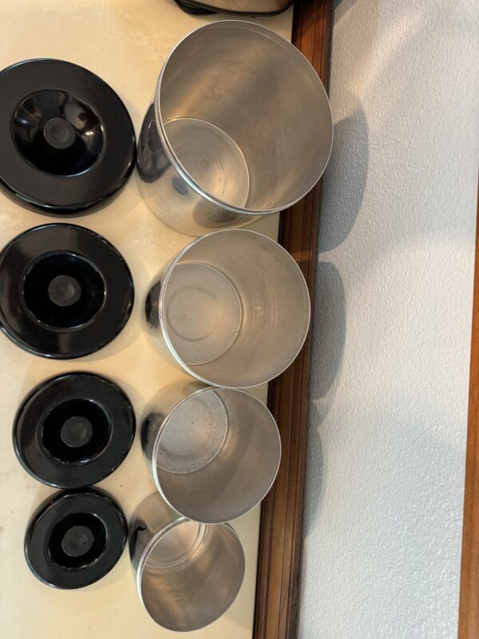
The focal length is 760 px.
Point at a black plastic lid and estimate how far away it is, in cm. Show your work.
Position in the image: (74, 430)
Endpoints: (20, 459), (128, 400)
Size in the image = √((128 − 20)² + (459 − 400)²) = 123 px
Real size ≈ 12.8 cm
Distance from the camera = focal length × real size / size in the image = 760 × 12.8 / 123 = 79.1 cm
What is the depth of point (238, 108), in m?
0.846
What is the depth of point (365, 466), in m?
0.757
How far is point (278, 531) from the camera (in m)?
0.862
